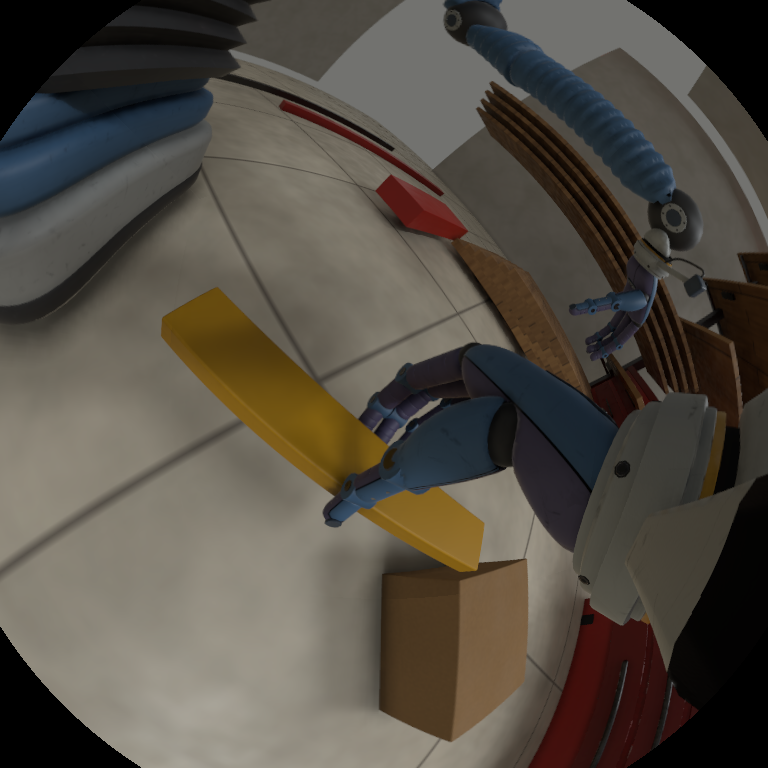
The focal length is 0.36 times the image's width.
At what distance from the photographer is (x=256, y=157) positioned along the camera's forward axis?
0.491m

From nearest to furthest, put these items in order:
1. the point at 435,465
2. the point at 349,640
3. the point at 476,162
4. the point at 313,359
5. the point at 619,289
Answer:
the point at 435,465 → the point at 349,640 → the point at 313,359 → the point at 619,289 → the point at 476,162

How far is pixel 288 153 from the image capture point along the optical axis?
608 mm

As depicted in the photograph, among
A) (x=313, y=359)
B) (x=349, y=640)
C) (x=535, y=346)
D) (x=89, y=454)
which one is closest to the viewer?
(x=89, y=454)

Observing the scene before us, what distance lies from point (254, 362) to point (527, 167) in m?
2.194

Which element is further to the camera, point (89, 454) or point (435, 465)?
point (89, 454)

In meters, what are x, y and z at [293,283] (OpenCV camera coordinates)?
(-0.146, -0.162, 0.404)

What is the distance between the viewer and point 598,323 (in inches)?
110.82

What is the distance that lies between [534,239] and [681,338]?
2674 mm

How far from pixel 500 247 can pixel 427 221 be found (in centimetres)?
313.2

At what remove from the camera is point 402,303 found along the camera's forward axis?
0.605m

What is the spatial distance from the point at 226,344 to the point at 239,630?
0.263 meters

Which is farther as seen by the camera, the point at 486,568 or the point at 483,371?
the point at 486,568

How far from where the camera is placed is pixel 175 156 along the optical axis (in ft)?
0.598

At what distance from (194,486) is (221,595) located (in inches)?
4.32

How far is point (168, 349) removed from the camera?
0.768ft

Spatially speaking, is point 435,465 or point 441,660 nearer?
point 435,465

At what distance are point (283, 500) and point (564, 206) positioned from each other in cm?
206.8

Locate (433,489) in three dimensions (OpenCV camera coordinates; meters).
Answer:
(0.039, 0.083, 0.203)

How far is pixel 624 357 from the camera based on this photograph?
272.4cm

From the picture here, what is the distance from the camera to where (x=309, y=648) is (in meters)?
0.187

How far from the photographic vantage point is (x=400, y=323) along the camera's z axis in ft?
1.840

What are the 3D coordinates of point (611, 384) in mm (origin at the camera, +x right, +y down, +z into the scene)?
(1612, 4, 1470)
